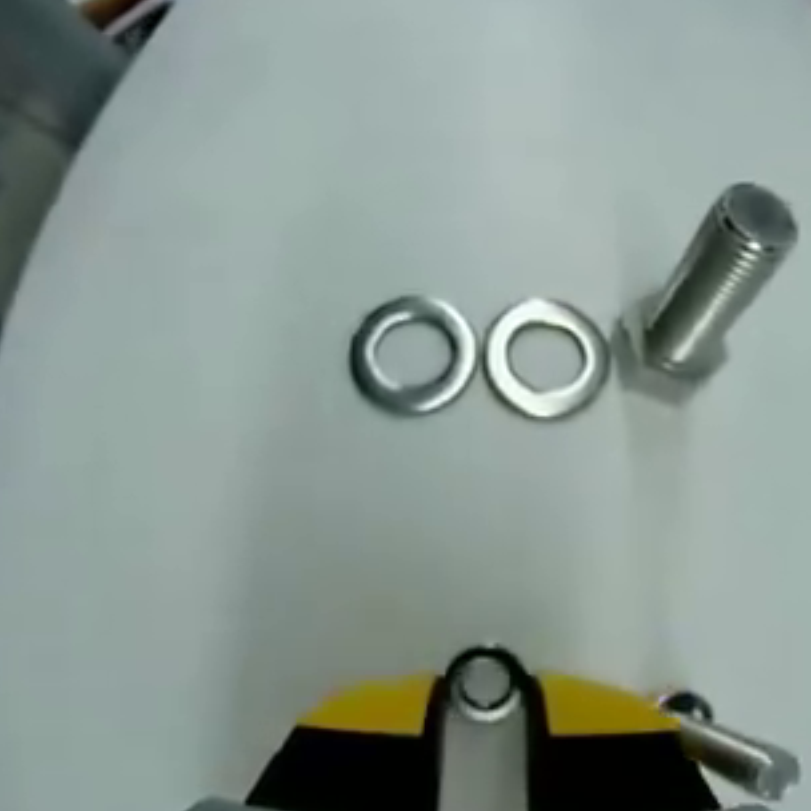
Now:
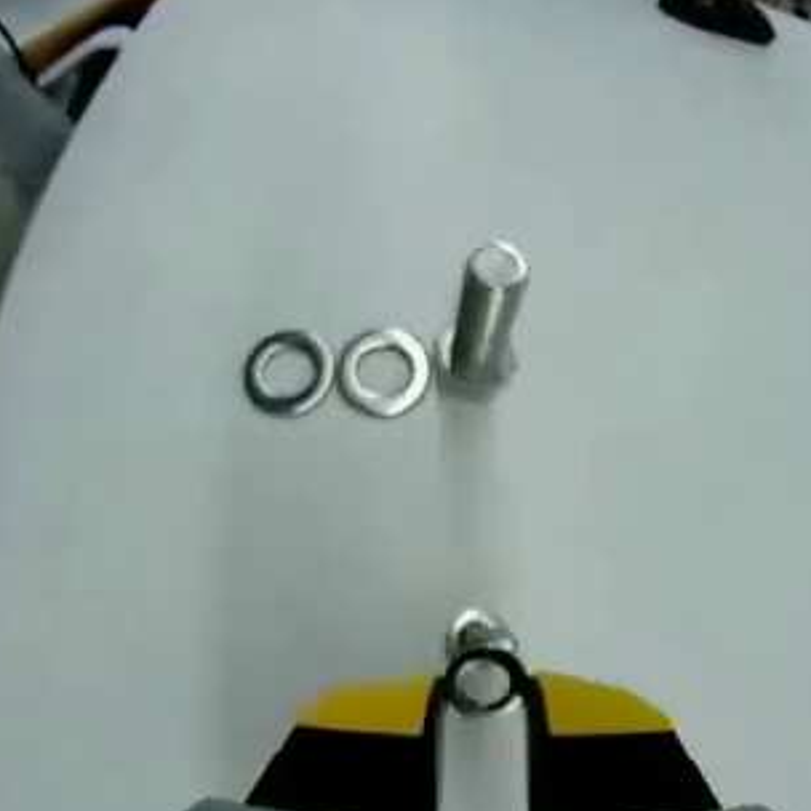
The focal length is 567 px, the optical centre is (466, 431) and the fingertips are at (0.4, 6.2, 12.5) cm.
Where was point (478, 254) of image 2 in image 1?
[726, 190]
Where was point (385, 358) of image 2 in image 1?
[541, 339]
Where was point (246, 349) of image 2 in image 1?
[351, 322]
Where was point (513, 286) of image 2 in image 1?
[775, 242]
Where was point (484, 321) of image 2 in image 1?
[716, 288]
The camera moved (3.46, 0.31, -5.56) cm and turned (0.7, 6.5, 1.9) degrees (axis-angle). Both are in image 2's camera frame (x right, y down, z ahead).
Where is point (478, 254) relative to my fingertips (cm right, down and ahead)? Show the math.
Same point in image 1: (726, 190)
Lens distortion: too large to triangulate
Depth: about 16.0 cm
Right of the camera: about 0.4 cm
Down from the camera: about -5.2 cm
From the fingertips = (right, down, depth) - fingertips = (0.4, -5.2, 16.0) - (0.4, 6.2, 12.5) = (0.0, -11.4, 3.5) cm
If I closed now, would that point be between the fingertips? no
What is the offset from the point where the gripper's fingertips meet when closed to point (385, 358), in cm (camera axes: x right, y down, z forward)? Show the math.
Same point in image 1: (541, 339)
Lens distortion: small
With the camera's turn undone = (541, 339) rotated by (-0.7, -6.5, -1.9) degrees = (473, 345)
Disparity in x = 473 - 385 = 88 px
Pixels from centre = 473 - 466 = 7 px
Depth = (focal length * move right - pixels from centre * move ahead) / disparity = (567 * 3.46 - 7 * (-5.56)) / 88 = (1961.82 - (-38.92)) / 88 = 2000.74 / 88 = 22.7 cm
Right of the camera = (x - centre x) * depth / focal length = (385 - 466) * 22.7 / 567 = -3.2 cm
Down from the camera = (y - centre y) * depth / focal length = (358 - 431) * 22.7 / 567 = -2.9 cm
From the fingertips = (right, down, depth) - fingertips = (-3.2, -2.9, 22.7) - (0.4, 6.2, 12.5) = (-3.6, -9.1, 10.2) cm
If I closed now, would that point be between the fingertips? no
